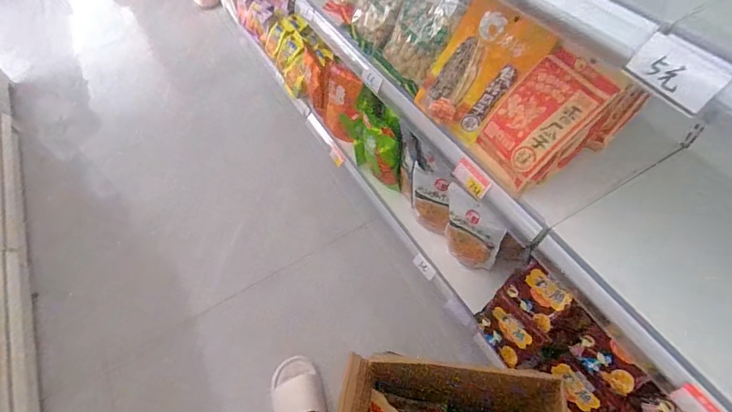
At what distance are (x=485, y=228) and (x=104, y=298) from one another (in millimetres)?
1330

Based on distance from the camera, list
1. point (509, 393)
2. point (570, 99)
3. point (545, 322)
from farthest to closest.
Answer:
point (545, 322) → point (509, 393) → point (570, 99)

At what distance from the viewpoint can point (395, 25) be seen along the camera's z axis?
31.44 inches

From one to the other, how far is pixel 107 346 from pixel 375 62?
1271mm

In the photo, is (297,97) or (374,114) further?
(297,97)

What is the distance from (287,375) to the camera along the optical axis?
981 millimetres

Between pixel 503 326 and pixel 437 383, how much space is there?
0.228 meters

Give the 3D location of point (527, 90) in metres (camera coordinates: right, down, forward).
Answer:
(0.254, -0.182, 0.625)

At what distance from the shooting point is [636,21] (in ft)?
1.138

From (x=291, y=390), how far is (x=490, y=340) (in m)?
0.485

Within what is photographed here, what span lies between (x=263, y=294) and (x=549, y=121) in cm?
106.7

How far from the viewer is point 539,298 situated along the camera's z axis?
81.0cm

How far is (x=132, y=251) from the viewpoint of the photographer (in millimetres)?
1539

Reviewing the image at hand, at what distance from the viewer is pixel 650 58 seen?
340 millimetres

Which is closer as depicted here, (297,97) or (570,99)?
(570,99)

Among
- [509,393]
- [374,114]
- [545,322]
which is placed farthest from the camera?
[374,114]

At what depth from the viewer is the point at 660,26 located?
1.092 feet

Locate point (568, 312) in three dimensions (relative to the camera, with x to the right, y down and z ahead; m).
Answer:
(0.404, 0.213, 0.793)

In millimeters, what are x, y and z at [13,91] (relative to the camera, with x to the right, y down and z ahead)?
(-1686, -545, 1895)

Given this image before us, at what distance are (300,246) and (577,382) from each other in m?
0.886

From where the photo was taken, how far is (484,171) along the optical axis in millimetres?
683

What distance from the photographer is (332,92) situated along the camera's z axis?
1.246 m

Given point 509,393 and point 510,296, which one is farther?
point 510,296
